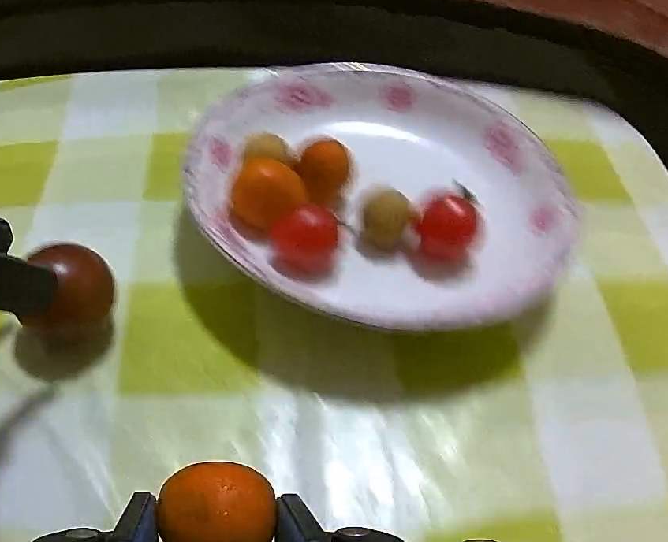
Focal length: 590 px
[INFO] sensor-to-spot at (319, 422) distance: 21 centimeters
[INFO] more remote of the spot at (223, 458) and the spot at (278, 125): the spot at (278, 125)
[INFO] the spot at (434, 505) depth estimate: 19 centimeters
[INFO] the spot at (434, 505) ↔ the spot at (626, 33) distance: 33 centimeters
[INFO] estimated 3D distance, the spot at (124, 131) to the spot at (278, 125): 9 centimeters
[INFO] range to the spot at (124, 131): 31 centimeters
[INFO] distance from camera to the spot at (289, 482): 19 centimeters
